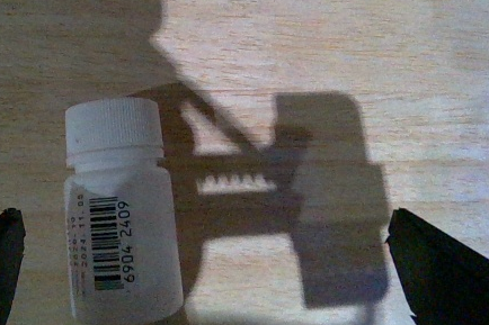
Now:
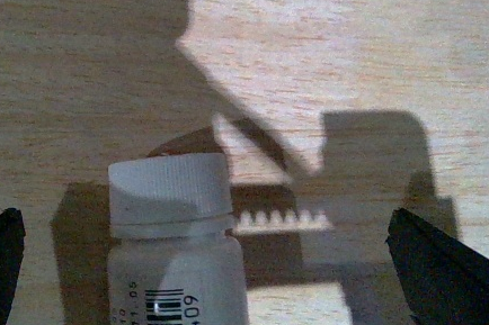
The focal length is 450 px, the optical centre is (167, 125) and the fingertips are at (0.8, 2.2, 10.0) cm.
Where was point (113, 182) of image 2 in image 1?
[68, 121]
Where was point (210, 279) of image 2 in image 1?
[140, 191]
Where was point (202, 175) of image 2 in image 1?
[137, 114]
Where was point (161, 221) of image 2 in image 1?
[102, 148]
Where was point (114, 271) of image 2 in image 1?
[68, 189]
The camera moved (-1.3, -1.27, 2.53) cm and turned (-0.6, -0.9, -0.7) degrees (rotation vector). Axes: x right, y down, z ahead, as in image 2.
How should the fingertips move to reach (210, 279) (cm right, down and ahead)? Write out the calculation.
Same point in image 1: (140, 191)
Lens distortion: small
Without the rotation = (140, 191) rotated by (0.6, 0.9, 0.7) degrees = (146, 186)
Parallax in y = 186 - 279 = -93 px
Pixels from centre = 186 - 125 = 61 px
Depth = (focal length * move down - pixels from centre * move ahead) / parallax = (450 * (-1.27) - 61 * 2.53) / (-93) = (-571.5 - 154.33) / (-93) = -725.83 / (-93) = 7.8 cm
Right of the camera = (x - centre x) * depth / focal length = (210 - 167) * 7.8 / 450 = 0.7 cm
Down from the camera = (y - centre y) * depth / focal length = (279 - 125) * 7.8 / 450 = 2.7 cm
From the fingertips = (right, down, depth) - fingertips = (0.7, 2.7, 7.8) - (0.8, 2.2, 10.0) = (-0.1, 0.5, -2.2) cm
Would the fingertips close on that exact spot? yes
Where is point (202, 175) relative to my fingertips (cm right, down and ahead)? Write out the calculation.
Same point in image 1: (137, 114)
Lens distortion: small
Without the rotation = (137, 114) rotated by (0.6, 0.9, 0.7) degrees = (144, 109)
Parallax in y = 109 - 175 = -66 px
Pixels from centre = 109 - 125 = -16 px
Depth = (focal length * move down - pixels from centre * move ahead) / parallax = (450 * (-1.27) - (-16) * 2.53) / (-66) = (-571.5 - (-40.48)) / (-66) = -531.02 / (-66) = 8.0 cm
Right of the camera = (x - centre x) * depth / focal length = (202 - 167) * 8.0 / 450 = 0.6 cm
Down from the camera = (y - centre y) * depth / focal length = (175 - 125) * 8.0 / 450 = 0.9 cm
From the fingertips = (right, down, depth) - fingertips = (0.6, 0.9, 8.0) - (0.8, 2.2, 10.0) = (-0.2, -1.3, -2.0) cm
Would the fingertips close on that exact spot? no
